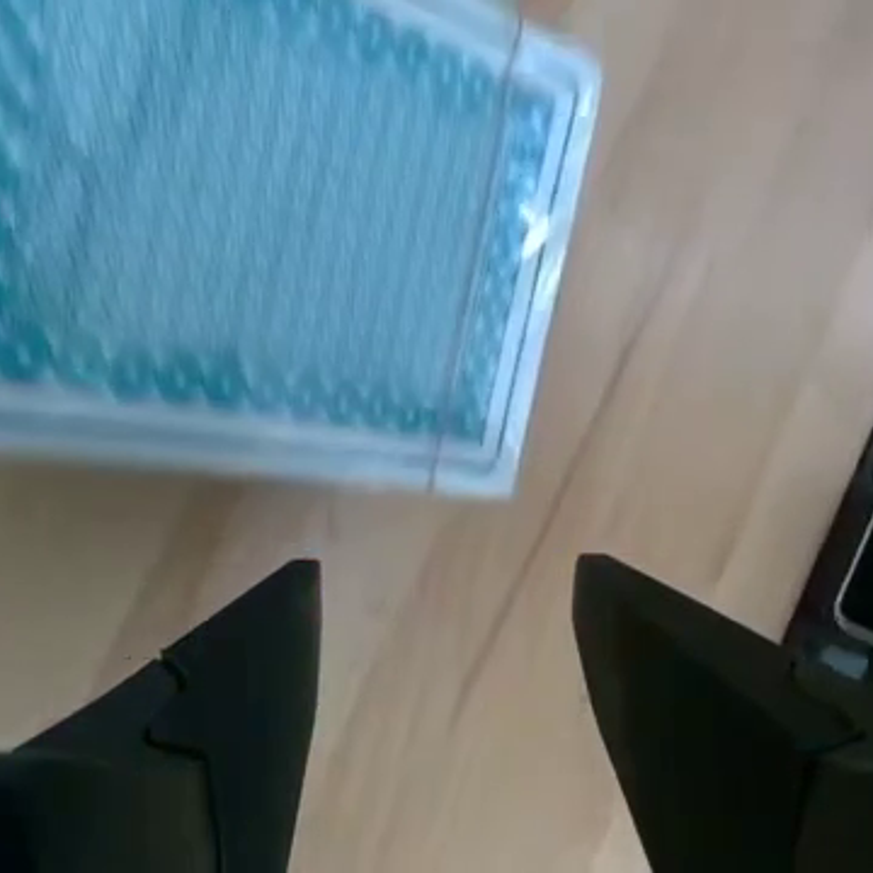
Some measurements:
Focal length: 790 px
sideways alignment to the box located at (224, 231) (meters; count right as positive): -0.026
